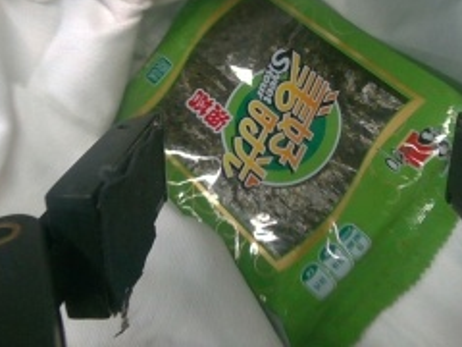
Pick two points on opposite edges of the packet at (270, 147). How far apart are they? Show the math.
Physical size ≈ 14.4 cm
Edge pixels: (147, 65), (432, 255)
Size in the image = √((432 − 147)² + (255 − 65)²) = 343 px
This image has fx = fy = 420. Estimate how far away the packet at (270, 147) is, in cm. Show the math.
Depth = focal length × physical size / size in the image = 420 × 14.4 / 343 = 17.6 cm
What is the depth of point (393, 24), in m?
0.17
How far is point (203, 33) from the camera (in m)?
0.19
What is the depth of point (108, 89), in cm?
17.5
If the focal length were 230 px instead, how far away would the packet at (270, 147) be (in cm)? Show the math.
Depth = focal length × physical size / size in the image = 230 × 14.4 / 343 = 9.7 cm
